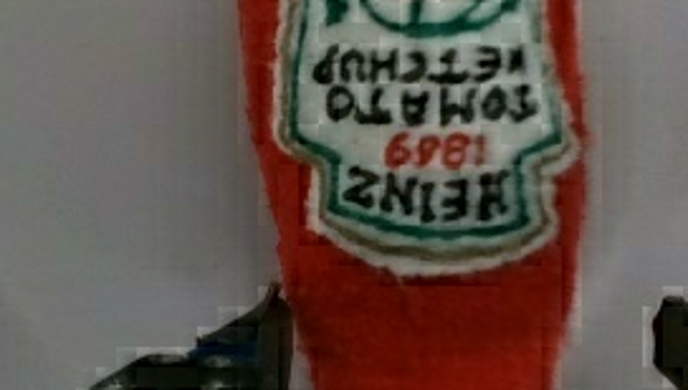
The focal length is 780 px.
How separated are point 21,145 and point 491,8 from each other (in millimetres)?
120

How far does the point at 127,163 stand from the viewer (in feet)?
0.642

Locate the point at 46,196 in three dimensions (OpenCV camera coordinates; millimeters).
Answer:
(-75, 0, 195)

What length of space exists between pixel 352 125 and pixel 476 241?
3.4 cm

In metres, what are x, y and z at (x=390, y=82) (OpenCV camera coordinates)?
(0.009, -0.022, 0.153)

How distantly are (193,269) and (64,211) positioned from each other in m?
0.036

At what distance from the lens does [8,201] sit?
0.639 feet

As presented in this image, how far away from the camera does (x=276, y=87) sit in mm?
157

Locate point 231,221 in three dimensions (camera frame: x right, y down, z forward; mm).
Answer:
(-29, 7, 198)

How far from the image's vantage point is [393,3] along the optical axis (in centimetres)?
15.1

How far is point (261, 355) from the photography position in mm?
126

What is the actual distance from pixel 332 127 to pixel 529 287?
52 millimetres

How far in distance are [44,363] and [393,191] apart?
4.11 inches

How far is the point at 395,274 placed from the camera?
160mm

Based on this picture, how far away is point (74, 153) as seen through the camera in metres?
0.195

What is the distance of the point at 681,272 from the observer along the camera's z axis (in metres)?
0.200

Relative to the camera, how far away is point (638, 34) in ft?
0.641

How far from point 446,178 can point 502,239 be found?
1.7cm
